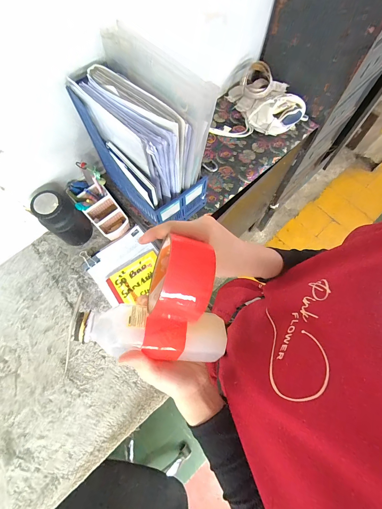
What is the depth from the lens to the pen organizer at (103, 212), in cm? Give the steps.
Edges: (87, 189), (123, 235)
True size across the view ≈ 18.5 cm
Size in the image = √((123 − 87)² + (235 − 189)²) = 58 px
Focal length ≈ 240 px
Distance = focal length × true size ÷ size in the image = 240 × 18.5 ÷ 58 = 76.6 cm
